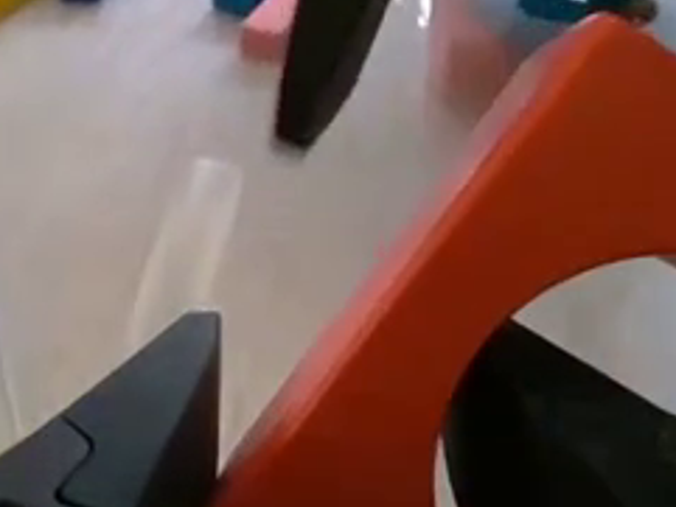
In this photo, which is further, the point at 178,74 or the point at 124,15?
the point at 124,15

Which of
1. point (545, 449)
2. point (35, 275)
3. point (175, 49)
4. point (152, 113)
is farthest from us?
point (175, 49)

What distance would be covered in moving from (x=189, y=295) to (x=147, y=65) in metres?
0.167

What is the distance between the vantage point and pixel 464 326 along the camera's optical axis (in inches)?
3.34

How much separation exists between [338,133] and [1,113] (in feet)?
0.540

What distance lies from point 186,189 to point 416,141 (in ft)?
0.359

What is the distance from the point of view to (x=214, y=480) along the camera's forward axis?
3.49 inches

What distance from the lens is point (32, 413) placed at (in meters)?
0.304

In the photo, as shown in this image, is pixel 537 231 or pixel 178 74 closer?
pixel 537 231

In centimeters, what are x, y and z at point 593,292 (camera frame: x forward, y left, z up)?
(36.2, -9.5, -1.4)

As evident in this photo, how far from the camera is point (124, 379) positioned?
0.258 feet

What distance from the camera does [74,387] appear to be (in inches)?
12.32

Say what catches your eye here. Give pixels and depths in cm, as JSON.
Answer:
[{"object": "red block", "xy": [430, 287], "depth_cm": 8.4}]

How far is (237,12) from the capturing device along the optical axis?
502mm

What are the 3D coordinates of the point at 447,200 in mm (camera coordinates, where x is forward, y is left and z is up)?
(88, -10, 5)

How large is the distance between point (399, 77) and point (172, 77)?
0.380ft

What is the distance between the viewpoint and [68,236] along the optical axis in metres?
0.368

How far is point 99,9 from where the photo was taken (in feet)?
1.648
